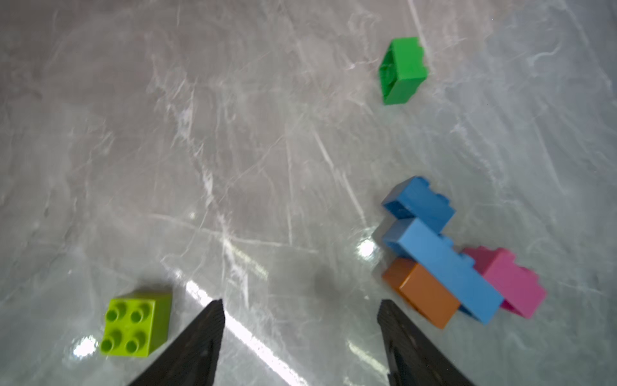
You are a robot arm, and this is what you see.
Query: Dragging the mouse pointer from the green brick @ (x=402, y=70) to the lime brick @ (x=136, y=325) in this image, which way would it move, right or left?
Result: left
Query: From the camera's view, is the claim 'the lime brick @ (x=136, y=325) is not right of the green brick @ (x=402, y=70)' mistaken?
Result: no
